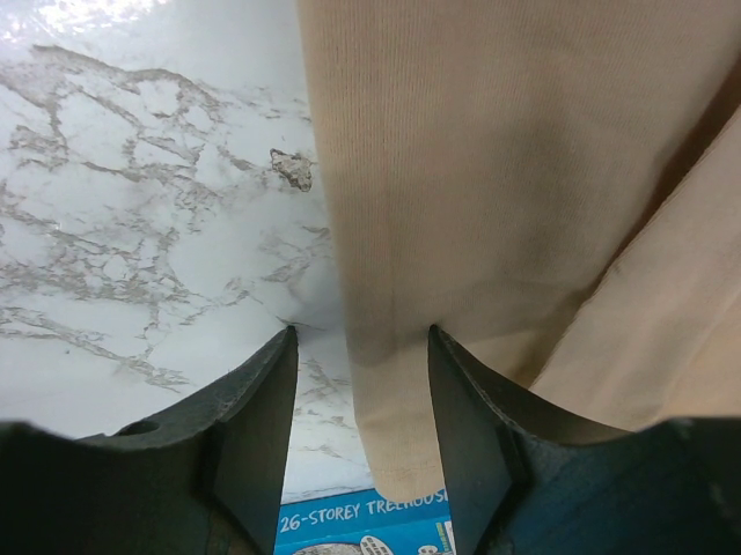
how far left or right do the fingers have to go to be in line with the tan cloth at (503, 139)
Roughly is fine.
Right by 3 cm

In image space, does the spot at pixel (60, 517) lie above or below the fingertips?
Below

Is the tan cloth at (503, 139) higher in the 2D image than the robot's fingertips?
Yes

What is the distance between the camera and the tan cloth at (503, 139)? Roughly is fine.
11 cm

